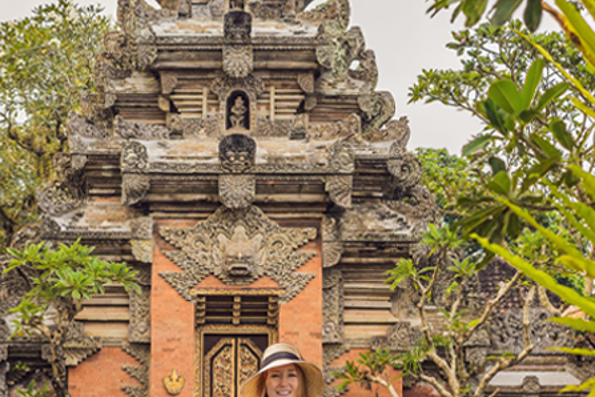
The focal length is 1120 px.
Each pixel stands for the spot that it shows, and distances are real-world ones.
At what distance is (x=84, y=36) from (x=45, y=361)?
10717 millimetres

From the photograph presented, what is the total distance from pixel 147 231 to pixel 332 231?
8.27 feet

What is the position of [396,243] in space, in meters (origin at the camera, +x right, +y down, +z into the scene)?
(1.36, 0.62, 15.60)

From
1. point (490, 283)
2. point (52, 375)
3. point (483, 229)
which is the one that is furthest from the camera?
point (490, 283)

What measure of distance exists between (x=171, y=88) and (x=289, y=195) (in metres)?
2.47

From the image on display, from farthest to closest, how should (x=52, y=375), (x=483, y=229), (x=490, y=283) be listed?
(x=490, y=283), (x=52, y=375), (x=483, y=229)

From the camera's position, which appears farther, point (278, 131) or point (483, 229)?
point (278, 131)

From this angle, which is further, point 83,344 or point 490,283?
point 490,283

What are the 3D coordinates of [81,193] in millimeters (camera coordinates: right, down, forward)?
(-3191, -70, 16482)

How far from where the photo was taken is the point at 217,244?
1507cm

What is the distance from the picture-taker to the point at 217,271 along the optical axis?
1497 centimetres

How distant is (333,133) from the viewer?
623 inches

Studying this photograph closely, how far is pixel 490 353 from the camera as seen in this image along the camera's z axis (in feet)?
49.2

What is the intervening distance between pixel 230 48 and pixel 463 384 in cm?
562

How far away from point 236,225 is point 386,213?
2.28 m

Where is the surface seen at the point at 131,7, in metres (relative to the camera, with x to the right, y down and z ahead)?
(-2.52, -2.89, 16.96)

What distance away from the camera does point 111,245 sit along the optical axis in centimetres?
1543

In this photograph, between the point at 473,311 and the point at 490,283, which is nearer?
the point at 473,311

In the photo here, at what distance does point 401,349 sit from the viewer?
1516 cm

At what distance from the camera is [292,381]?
4.19m

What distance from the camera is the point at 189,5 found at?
16.6m

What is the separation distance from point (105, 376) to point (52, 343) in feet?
4.08

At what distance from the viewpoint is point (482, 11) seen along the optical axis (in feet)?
9.84
